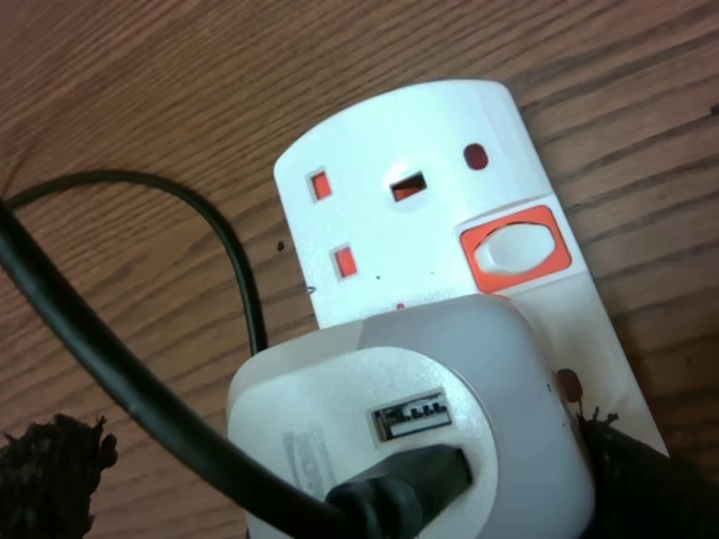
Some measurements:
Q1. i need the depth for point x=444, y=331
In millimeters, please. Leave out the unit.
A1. 85

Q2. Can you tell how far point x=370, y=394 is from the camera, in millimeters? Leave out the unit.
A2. 86

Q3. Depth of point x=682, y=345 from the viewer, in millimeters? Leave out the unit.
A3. 118

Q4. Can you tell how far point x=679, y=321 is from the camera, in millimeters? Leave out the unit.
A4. 119

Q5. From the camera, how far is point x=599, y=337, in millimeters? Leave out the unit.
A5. 108

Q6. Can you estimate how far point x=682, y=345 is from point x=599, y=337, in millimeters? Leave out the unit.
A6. 27

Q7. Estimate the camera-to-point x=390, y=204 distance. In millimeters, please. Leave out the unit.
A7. 122

